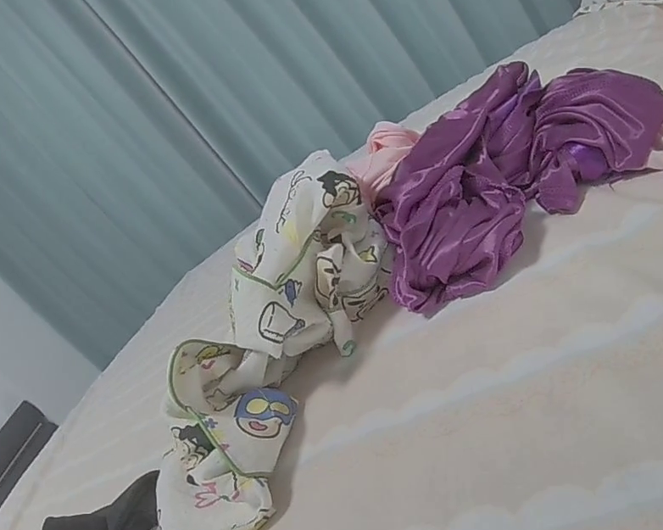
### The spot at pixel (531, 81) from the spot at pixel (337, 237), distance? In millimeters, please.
200 millimeters

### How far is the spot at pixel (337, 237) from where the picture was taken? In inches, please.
12.2 inches

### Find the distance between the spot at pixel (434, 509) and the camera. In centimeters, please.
14.7 centimeters

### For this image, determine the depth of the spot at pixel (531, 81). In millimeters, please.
328 millimeters

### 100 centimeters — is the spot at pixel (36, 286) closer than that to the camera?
No

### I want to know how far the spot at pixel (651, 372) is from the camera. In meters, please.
0.133 meters

